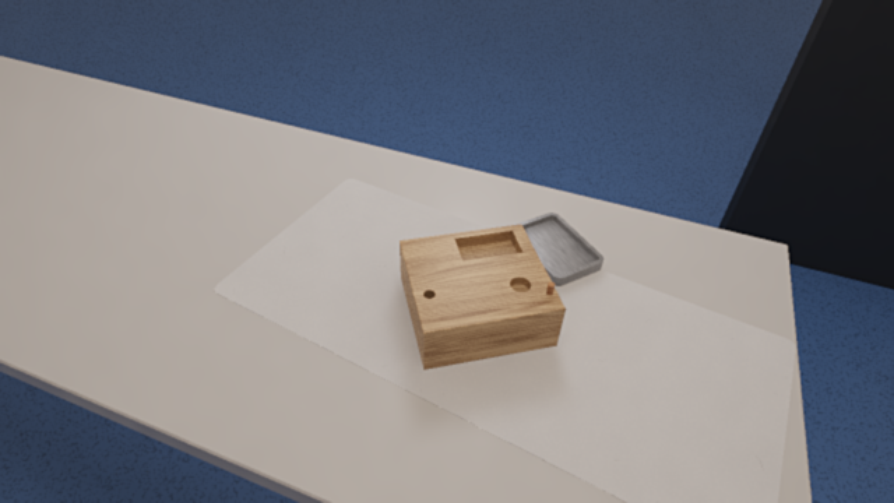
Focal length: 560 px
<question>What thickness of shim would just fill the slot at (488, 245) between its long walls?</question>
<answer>3.9 cm</answer>
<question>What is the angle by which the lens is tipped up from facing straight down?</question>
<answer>48 degrees</answer>
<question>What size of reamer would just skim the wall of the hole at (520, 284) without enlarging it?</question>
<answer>2.3 cm</answer>
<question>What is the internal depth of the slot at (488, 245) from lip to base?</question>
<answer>1.6 cm</answer>
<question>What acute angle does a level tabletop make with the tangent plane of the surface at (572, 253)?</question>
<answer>0 degrees</answer>
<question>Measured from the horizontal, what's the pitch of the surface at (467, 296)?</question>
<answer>0 degrees</answer>
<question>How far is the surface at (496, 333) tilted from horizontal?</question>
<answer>90 degrees</answer>
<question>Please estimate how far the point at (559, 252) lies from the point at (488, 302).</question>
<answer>18.3 cm</answer>
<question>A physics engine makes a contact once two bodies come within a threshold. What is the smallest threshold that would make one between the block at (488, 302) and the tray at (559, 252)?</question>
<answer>1.5 cm</answer>
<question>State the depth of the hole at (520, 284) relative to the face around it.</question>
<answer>1.1 cm</answer>
